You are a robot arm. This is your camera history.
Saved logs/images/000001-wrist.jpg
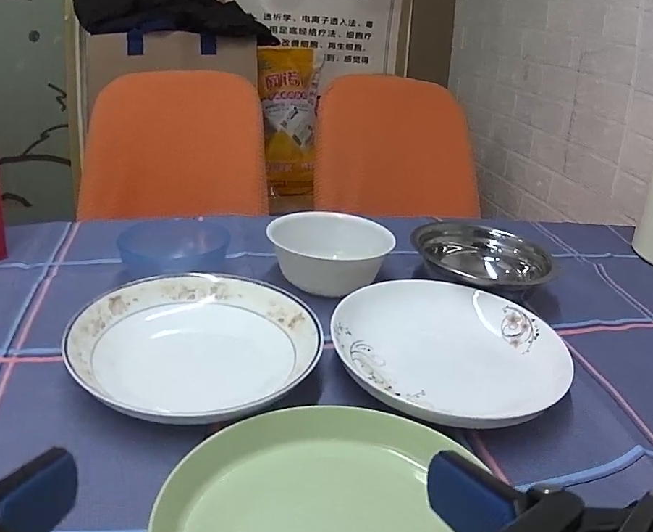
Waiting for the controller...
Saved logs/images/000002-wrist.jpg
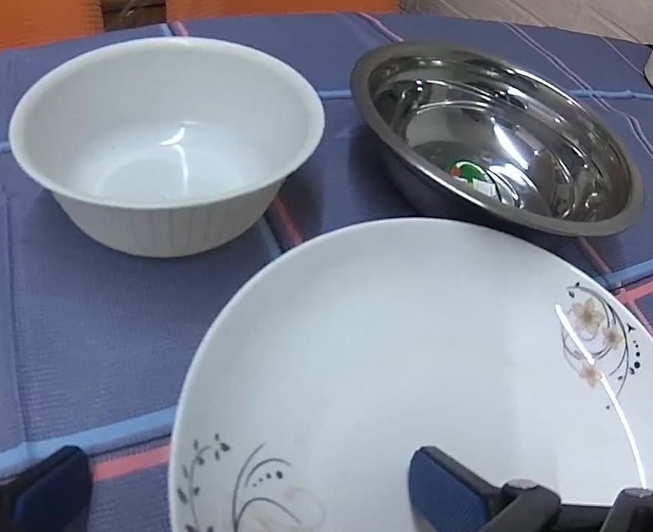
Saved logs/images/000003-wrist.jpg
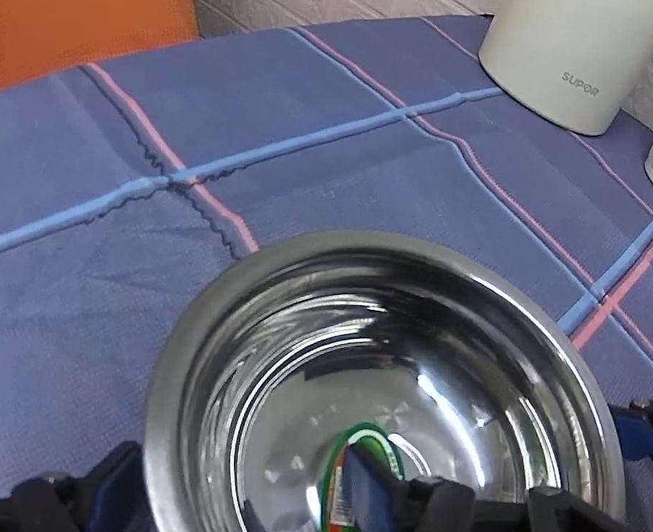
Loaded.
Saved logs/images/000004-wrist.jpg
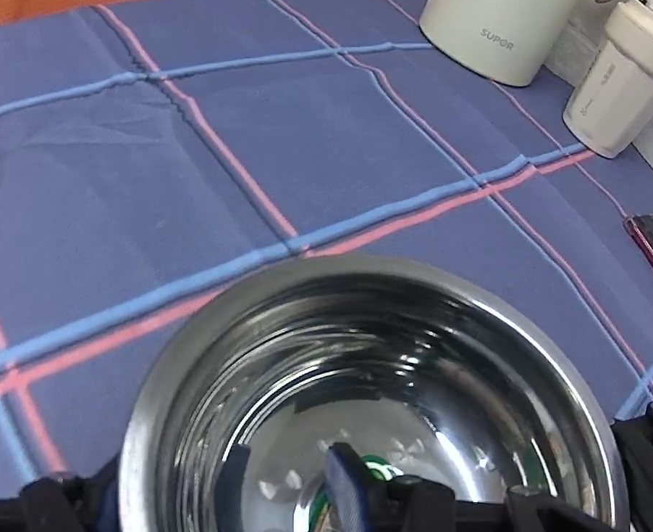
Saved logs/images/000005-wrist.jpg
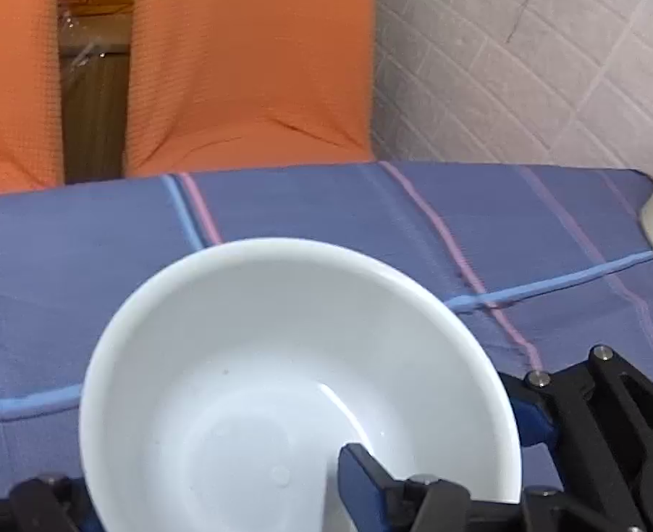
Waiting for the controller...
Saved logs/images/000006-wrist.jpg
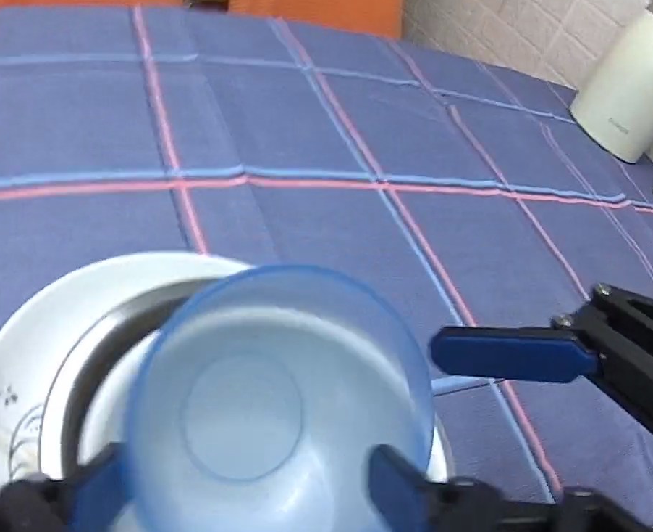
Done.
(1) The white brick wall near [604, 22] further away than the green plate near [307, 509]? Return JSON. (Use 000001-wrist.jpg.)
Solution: {"answer": true}
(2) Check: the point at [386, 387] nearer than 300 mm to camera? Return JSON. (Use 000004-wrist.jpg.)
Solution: {"answer": true}
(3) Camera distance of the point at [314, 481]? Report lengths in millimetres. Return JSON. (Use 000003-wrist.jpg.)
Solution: {"answer_mm": 154}
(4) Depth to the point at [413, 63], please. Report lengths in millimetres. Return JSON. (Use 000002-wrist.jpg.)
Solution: {"answer_mm": 255}
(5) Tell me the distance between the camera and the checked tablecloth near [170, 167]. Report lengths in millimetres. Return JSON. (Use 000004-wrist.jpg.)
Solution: {"answer_mm": 271}
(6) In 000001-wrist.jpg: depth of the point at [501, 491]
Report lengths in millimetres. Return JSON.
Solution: {"answer_mm": 108}
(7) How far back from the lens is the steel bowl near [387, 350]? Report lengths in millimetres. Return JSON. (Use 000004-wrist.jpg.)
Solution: {"answer_mm": 175}
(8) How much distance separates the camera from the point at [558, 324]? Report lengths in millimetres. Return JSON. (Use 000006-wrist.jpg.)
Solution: {"answer_mm": 171}
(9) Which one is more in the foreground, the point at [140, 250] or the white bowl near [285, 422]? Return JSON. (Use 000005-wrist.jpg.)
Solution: {"answer": "white bowl near [285, 422]"}
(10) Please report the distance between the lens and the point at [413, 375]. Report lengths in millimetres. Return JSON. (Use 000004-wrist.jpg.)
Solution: {"answer_mm": 179}
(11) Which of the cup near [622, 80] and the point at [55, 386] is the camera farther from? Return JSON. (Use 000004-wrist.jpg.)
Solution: {"answer": "cup near [622, 80]"}
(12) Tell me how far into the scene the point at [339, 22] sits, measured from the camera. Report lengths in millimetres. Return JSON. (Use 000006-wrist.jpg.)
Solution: {"answer_mm": 1020}
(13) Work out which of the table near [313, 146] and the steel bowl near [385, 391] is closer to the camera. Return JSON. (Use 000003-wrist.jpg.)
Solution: {"answer": "steel bowl"}
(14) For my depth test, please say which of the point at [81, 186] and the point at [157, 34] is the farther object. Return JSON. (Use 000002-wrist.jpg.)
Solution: {"answer": "point at [157, 34]"}
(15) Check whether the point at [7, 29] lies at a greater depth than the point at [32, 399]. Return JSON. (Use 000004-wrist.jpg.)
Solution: {"answer": true}
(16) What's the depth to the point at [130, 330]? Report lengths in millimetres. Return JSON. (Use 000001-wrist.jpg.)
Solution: {"answer_mm": 379}
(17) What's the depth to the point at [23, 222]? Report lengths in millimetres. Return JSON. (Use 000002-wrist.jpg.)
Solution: {"answer_mm": 197}
